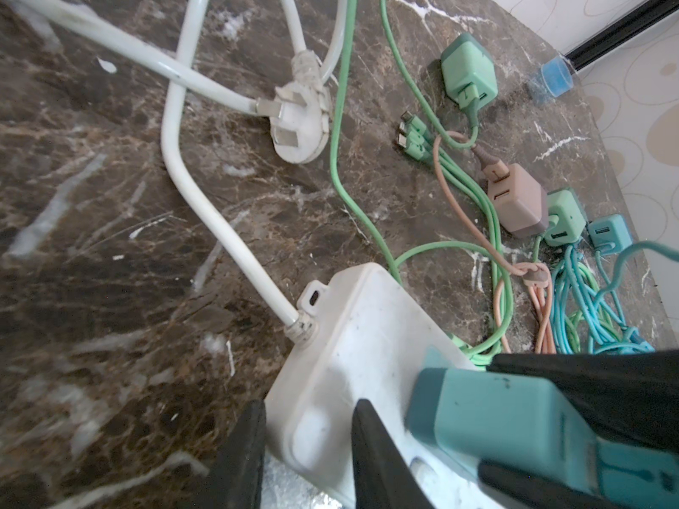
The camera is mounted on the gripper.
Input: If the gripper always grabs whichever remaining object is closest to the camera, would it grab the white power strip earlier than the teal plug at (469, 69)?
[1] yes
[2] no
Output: 1
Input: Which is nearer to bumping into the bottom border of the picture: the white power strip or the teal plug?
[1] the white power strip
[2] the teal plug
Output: 1
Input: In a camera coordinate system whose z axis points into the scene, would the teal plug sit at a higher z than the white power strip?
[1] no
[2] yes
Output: 2
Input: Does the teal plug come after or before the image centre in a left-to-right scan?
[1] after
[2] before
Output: 1
